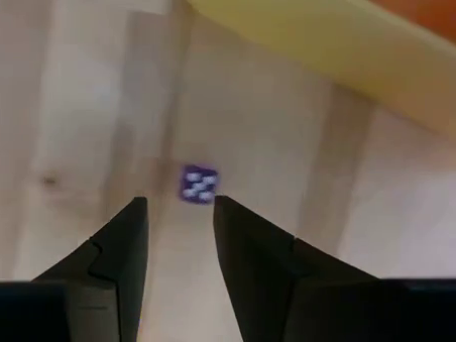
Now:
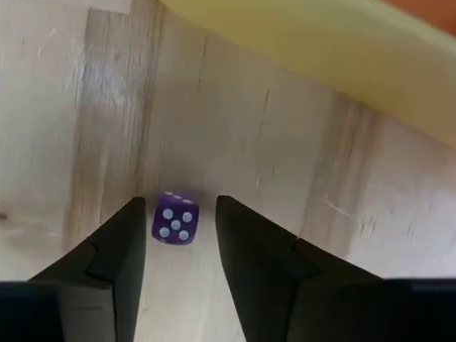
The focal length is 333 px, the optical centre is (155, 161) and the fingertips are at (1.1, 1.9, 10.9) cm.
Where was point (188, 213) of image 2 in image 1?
[209, 177]
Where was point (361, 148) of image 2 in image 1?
[357, 132]
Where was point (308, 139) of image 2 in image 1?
[310, 124]
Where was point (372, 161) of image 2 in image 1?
[367, 143]
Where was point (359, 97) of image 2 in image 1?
[357, 87]
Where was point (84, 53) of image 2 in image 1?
[125, 50]
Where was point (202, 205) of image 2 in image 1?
[220, 172]
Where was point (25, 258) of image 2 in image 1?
[70, 219]
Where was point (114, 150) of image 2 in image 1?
[147, 131]
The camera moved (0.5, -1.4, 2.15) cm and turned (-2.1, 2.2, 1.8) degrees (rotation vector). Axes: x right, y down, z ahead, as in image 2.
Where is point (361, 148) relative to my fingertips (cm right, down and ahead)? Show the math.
In image 1: (357, 132)
Lens distortion: small
Without the rotation = (357, 132) rotated by (2.1, -2.2, -1.8) degrees = (340, 114)
Parallax in y = 114 − 148 = -34 px
Pixels from centre = 114 − 161 = -47 px
Depth = (focal length × move down − pixels from centre × move ahead) ÷ parallax = (333 × (-1.4) − (-47) × 2.15) ÷ (-34) = (-466.2 − (-101.05)) ÷ (-34) = -365.15 ÷ (-34) = 10.7 cm
Right of the camera = (x − centre x) × depth ÷ focal length = (361 − 155) × 10.7 ÷ 333 = 6.6 cm
Down from the camera = (y − centre y) × depth ÷ focal length = (148 − 161) × 10.7 ÷ 333 = -0.4 cm
Offset = (right, down, depth) − fingertips = (6.6, -0.4, 10.7) − (1.1, 1.9, 10.9) = (5.5, -2.3, -0.2) cm
Between the fingers? no
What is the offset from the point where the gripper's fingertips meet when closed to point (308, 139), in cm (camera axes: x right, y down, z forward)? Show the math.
In image 1: (310, 124)
Lens distortion: small
Without the rotation = (310, 124) rotated by (2.1, -2.2, -1.8) degrees = (294, 108)
Parallax in y = 108 − 139 = -31 px
Pixels from centre = 108 − 161 = -53 px
Depth = (focal length × move down − pixels from centre × move ahead) ÷ parallax = (333 × (-1.4) − (-53) × 2.15) ÷ (-31) = (-466.2 − (-113.95)) ÷ (-31) = -352.25 ÷ (-31) = 11.4 cm
Right of the camera = (x − centre x) × depth ÷ focal length = (308 − 155) × 11.4 ÷ 333 = 5.2 cm
Down from the camera = (y − centre y) × depth ÷ focal length = (139 − 161) × 11.4 ÷ 333 = -0.8 cm
Offset = (right, down, depth) − fingertips = (5.2, -0.8, 11.4) − (1.1, 1.9, 10.9) = (4.1, -2.7, 0.5) cm
Between the fingers? no
